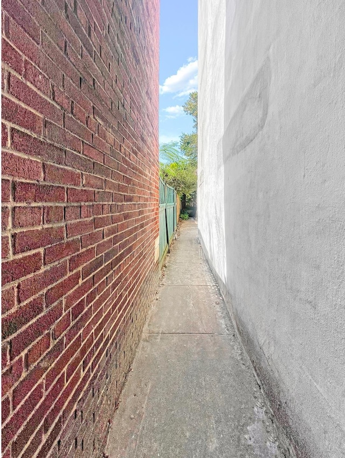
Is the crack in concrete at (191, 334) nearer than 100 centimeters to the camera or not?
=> nope
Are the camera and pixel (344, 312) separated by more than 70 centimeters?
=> yep
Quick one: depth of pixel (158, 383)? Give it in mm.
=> 2313 millimeters
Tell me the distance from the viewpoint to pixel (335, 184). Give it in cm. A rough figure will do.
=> 138 centimeters
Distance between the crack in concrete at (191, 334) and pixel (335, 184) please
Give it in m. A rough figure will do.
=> 2.16 meters
